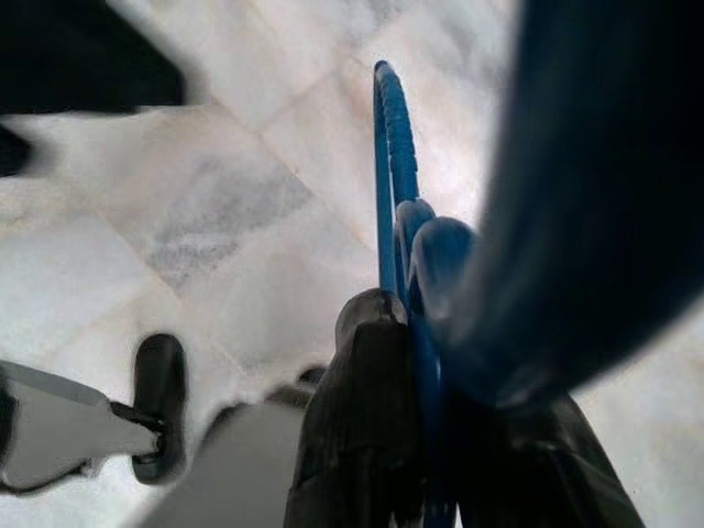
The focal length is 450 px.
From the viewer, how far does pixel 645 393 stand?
0.65 m

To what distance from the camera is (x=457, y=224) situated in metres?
0.10

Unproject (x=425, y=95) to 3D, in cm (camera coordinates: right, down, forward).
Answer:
(12.0, -26.3, 71.5)

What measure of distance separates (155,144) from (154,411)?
1.311 ft

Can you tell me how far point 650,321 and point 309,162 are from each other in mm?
641

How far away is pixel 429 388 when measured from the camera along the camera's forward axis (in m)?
0.07

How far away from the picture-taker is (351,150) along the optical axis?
0.70 metres

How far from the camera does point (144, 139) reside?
2.286 feet

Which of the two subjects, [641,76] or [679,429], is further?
[679,429]

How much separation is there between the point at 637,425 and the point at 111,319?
78.6cm

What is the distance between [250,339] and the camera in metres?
0.65

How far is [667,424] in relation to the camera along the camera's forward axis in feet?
2.10

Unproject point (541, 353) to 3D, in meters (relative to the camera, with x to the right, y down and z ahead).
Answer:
(0.034, 0.017, 0.078)

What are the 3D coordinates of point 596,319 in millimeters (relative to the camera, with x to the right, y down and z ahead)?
(45, 11, 80)

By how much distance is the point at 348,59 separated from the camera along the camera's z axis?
2.370ft

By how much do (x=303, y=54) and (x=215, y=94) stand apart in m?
0.16

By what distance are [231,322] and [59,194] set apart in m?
0.34

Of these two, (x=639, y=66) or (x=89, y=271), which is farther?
(x=89, y=271)

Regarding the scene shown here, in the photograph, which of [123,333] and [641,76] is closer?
[641,76]

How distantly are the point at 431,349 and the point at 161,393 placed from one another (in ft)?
2.01

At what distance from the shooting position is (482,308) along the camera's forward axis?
82 millimetres
